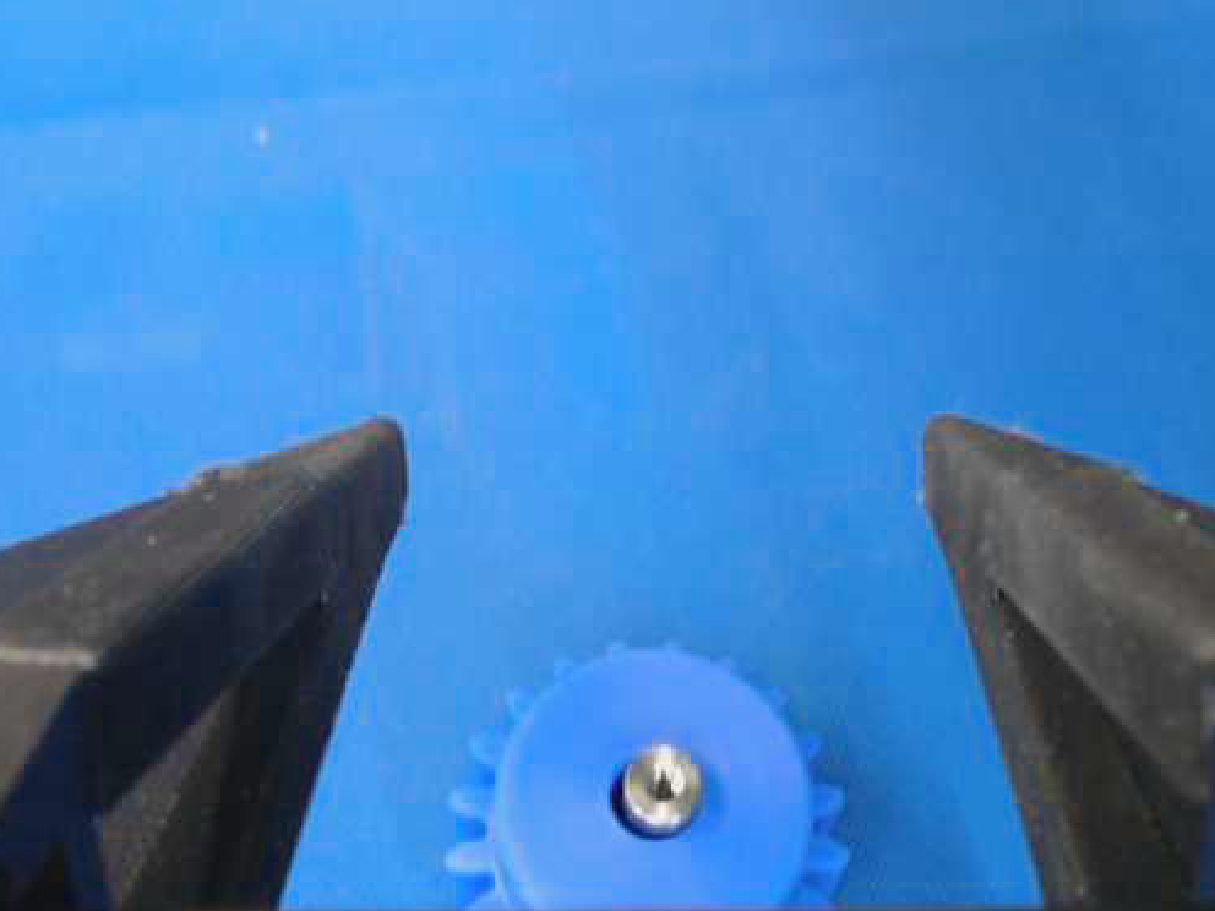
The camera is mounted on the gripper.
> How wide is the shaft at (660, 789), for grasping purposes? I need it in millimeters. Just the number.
12
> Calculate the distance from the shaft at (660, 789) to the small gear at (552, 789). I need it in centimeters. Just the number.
1.6
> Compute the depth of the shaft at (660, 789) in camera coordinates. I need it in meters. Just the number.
0.239
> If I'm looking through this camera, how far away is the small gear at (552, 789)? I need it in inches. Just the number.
9.4
